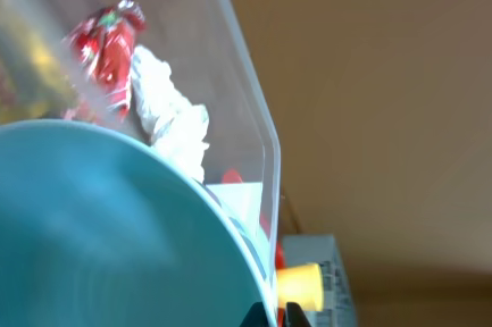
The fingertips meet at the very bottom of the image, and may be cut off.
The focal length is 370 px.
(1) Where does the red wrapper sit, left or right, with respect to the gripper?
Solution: left
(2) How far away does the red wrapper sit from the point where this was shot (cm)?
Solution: about 23.9 centimetres
